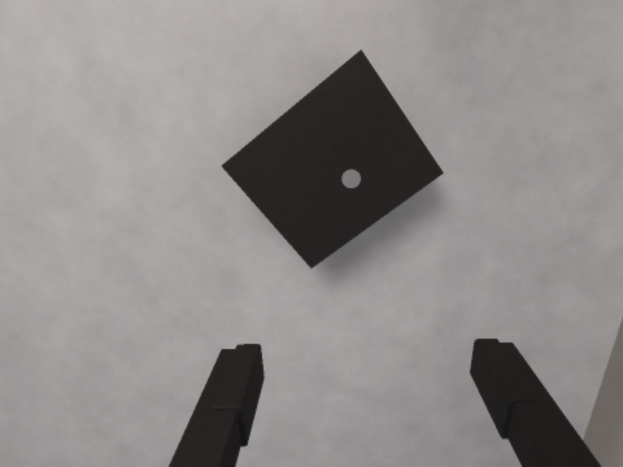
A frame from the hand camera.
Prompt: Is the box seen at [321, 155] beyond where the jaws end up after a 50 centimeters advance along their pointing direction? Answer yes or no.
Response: No.

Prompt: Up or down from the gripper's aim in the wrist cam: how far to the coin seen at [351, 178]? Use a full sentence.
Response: The TCP, moving up or down in the tool frame to center on the coin seen at [351, 178], needs to go 0.5 centimeters up.

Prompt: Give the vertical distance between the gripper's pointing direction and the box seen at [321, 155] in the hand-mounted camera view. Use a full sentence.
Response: From the hand camera's perspective, the box seen at [321, 155] is offset from the gripper centerline by 2.9 centimeters up.

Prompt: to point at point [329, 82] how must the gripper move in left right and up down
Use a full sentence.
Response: To face point [329, 82] head-on, the hand should translate 1.7 centimeters to the left and 9.9 centimeters up.

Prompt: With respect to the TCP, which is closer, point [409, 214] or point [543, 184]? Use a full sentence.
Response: When point [409, 214] and point [543, 184] are compared by distance to the fingertips, the closer is point [409, 214].

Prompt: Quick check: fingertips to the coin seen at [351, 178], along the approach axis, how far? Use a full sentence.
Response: Along the tool axis, the coin seen at [351, 178] sits beyond the tool tip by 27.5 centimeters.

